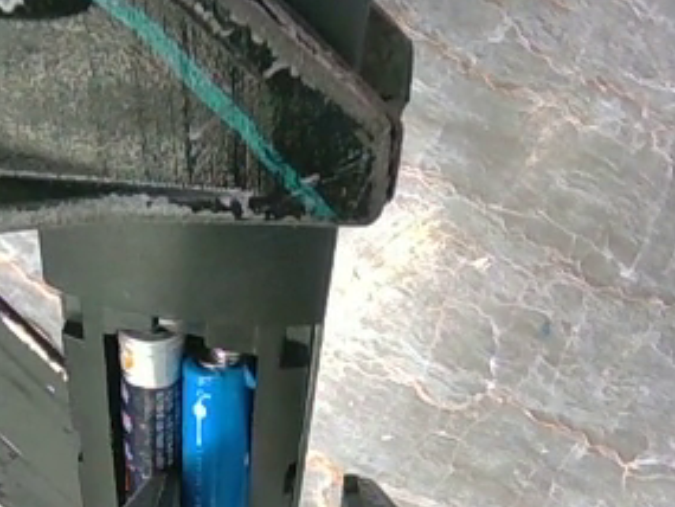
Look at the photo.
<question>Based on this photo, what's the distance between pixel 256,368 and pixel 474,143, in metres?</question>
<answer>Around 0.153 metres.</answer>
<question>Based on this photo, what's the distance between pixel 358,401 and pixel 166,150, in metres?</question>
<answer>Around 0.208 metres.</answer>
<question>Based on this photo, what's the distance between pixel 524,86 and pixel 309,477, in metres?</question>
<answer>Around 0.142 metres.</answer>
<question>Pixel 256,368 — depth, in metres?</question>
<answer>Around 0.127 metres.</answer>
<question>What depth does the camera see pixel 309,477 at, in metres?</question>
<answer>Around 0.307 metres.</answer>
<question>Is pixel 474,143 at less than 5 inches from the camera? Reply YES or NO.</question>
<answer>NO.</answer>
